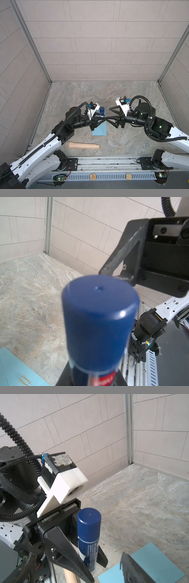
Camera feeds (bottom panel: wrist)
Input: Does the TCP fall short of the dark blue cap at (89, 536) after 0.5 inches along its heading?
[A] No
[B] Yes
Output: [B] Yes
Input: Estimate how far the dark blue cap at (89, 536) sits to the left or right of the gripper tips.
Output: right 0.5 inches
